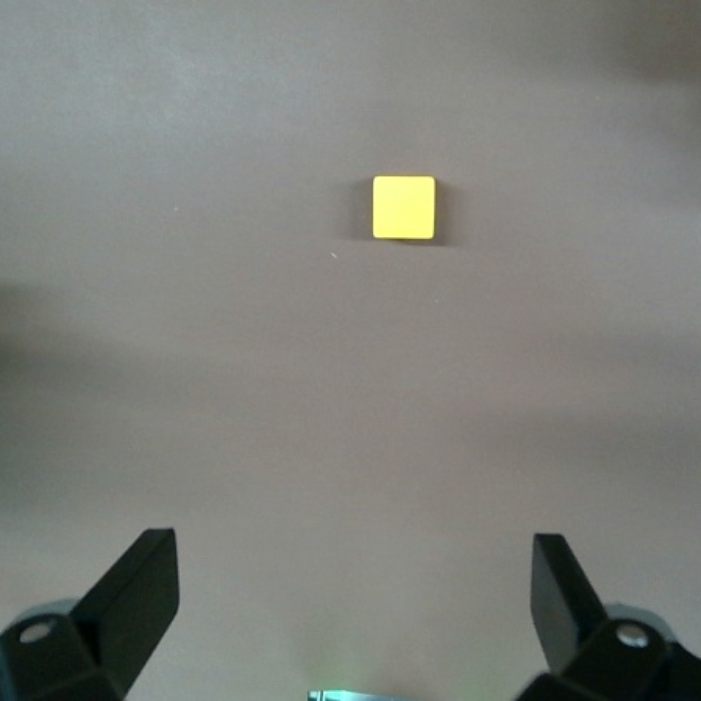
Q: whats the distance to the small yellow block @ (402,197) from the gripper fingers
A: 36.3 cm.
